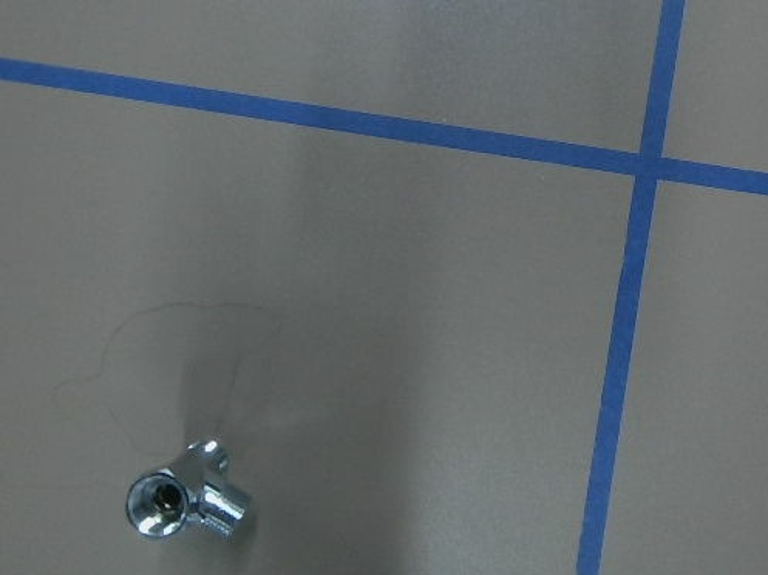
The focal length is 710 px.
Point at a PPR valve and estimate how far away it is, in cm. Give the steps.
Pixel: (189, 492)
Endpoints: (141, 534), (226, 479)
Size in pixels = sqrt((226 - 141)**2 + (534 - 479)**2) = 101 px
Physical size ~ 4.1 cm
Depth = focal length * physical size / size in pixels = 710 * 4.1 / 101 = 28.8 cm
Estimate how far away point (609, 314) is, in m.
0.325
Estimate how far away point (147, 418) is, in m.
0.328
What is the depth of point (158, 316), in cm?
32.9
